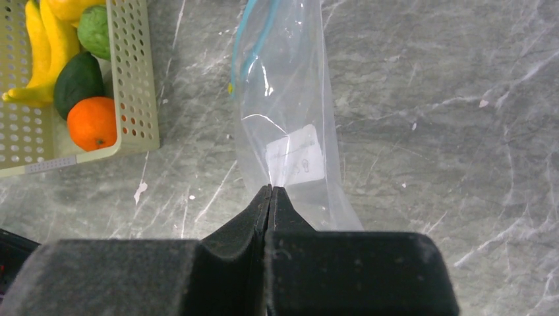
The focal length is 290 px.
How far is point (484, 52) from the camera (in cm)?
31.3
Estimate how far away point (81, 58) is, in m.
0.384
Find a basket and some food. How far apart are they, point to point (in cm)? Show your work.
Basket: pixel (37, 146), depth ≈ 42.0 cm
Food: pixel (78, 85), depth ≈ 37.6 cm
Offset in the image plane ≈ 12.2 cm
Depth offset = 42.0 - 37.6 = 4.4 cm
Straight-line distance = sqrt(offset in the image plane^2 + depth offset^2) = sqrt(12.2^2 + 4.4^2) = 13.0 cm
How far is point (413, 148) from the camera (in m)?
0.323
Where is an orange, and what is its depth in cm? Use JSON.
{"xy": [91, 115], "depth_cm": 34.5}
